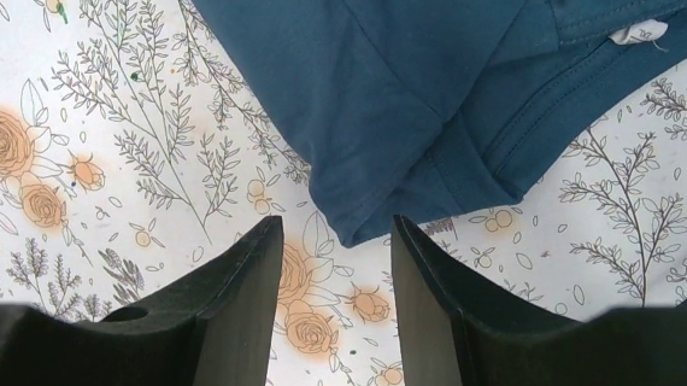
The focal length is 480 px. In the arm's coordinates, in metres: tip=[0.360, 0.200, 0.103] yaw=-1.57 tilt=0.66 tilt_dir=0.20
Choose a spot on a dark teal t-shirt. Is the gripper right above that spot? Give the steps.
Dark teal t-shirt: pixel (416, 21)
Spot straight below the gripper: (360, 176)
Error right in the image ≈ 0.022 m
Error up in the image ≈ 0.067 m
Image right, in the arm's axes = (cos(yaw), sin(yaw)) = (cos(-1.57), sin(-1.57)) = (0.001, -1.000)
Image up, in the arm's axes = (-sin(yaw), cos(yaw)) = (1.000, 0.001)
Move = error right × image right + error up × image up = 0.022 × (0.001, -1.000) + 0.067 × (1.000, 0.001) = (0.067, -0.022) m
New position = tip + move = (0.360, 0.200) + (0.067, -0.022) = (0.427, 0.178) m
Length of the move = √(0.067² + (-0.022)²) = 0.071 m
Lined up (within 0.02 m)? 0.071 ≥ 0.02, so no
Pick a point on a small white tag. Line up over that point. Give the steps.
Small white tag: pixel (649, 30)
Spot straight below the gripper: (360, 176)
Error right in the image ≈ 0.114 m
Error up in the image ≈ 0.063 m
Image right, in the arm's axes = (cos(yaw), sin(yaw)) = (cos(-1.57), sin(-1.57)) = (0.001, -1.000)
Image up, in the arm's axes = (-sin(yaw), cos(yaw)) = (1.000, 0.001)
Move = error right × image right + error up × image up = 0.114 × (0.001, -1.000) + 0.063 × (1.000, 0.001) = (0.063, -0.114) m
New position = tip + move = (0.360, 0.200) + (0.063, -0.114) = (0.423, 0.086) m
Length of the move = √(0.063² + (-0.114)²) = 0.130 m
Lined up before the move (within 0.02 m)? 0.130 ≥ 0.02, so no
